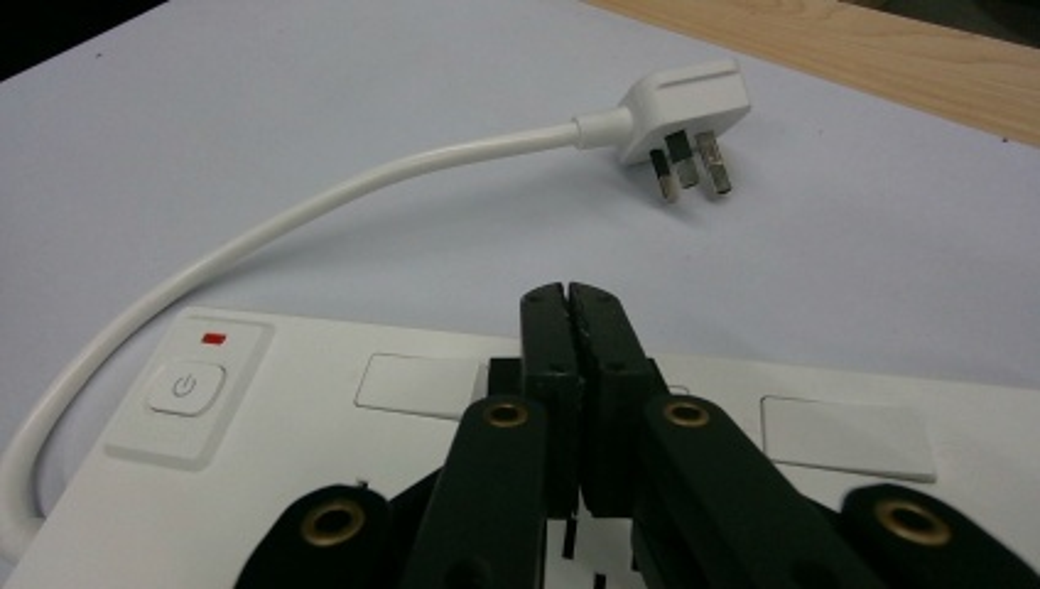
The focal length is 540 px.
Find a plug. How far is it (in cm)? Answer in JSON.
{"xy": [683, 104], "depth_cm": 15.6}
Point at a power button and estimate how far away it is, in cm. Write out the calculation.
Position in the image: (185, 384)
Opposite edges: (181, 413), (189, 362)
Span in pixels = √((189 − 181)² + (413 − 362)²) = 52 px
Physical span ≈ 1.3 cm
Depth = focal length × physical span ÷ span in pixels = 540 × 1.3 ÷ 52 = 13.5 cm
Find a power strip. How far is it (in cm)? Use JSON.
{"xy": [280, 406], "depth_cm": 12.4}
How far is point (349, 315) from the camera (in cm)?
16.8
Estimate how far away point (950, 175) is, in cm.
17.0
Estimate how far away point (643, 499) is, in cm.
7.1
